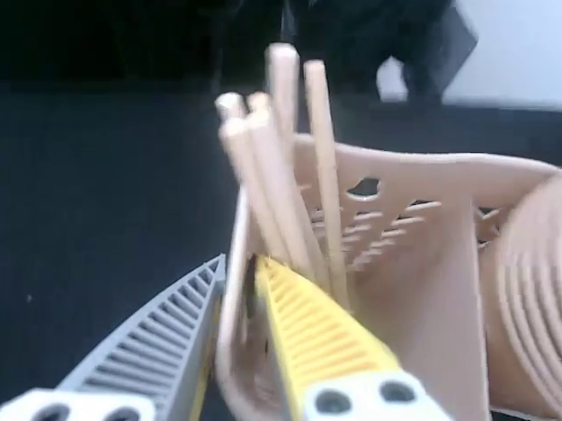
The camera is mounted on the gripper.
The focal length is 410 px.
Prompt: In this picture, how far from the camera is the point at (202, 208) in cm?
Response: approximately 28.4 cm

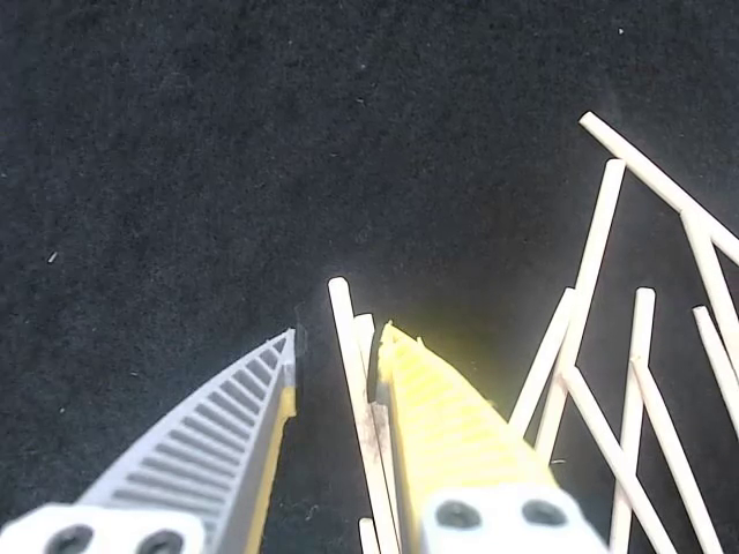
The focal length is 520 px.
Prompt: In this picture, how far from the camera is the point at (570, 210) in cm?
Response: approximately 17.1 cm

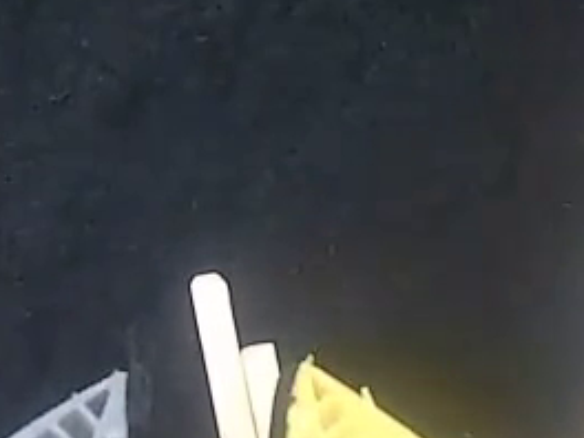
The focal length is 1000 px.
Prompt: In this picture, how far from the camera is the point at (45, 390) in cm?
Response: approximately 15.5 cm

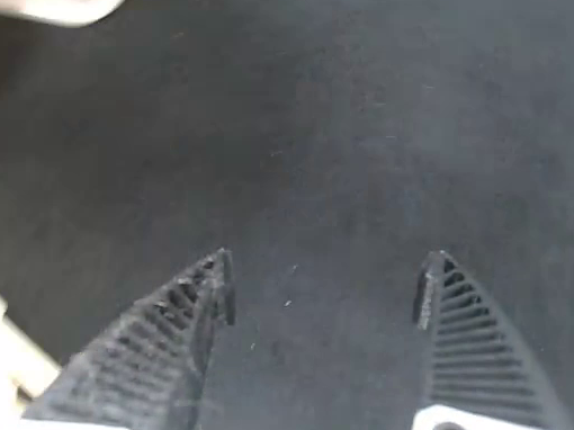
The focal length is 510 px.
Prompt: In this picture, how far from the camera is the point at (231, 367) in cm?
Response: approximately 21.4 cm

